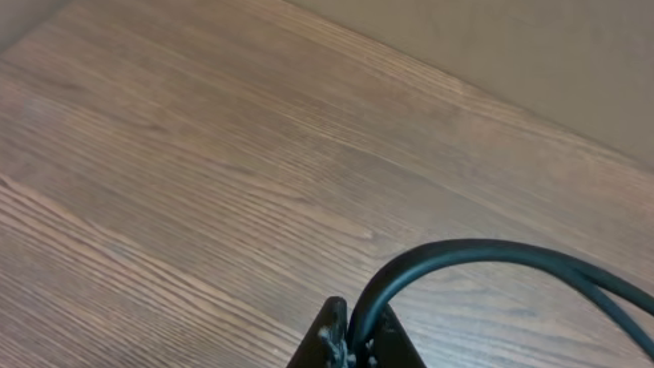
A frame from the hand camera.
1. What is the Euclidean distance between the surface at (532, 27) and the surface at (238, 11)? (in cm)
37.5
2. Need depth of the surface at (346, 237) from the camera. (in cm)
45.1
3. What's the z-distance of the surface at (394, 243) from the camera? (in cm)
45.2
4. How far apart are the surface at (173, 44) and the surface at (346, 237) in real space, point to point? (in cm)
32.5
5. Is the surface at (396, 218) in front of the surface at (173, 44), as seen from the camera? (Y/N)
Y
6. Is it the surface at (532, 27) or the surface at (238, 11) that's farther from the camera?
surface at (238, 11)
7. Please tell me the depth of the surface at (434, 209) as seen from the camera. (in cm)
47.4
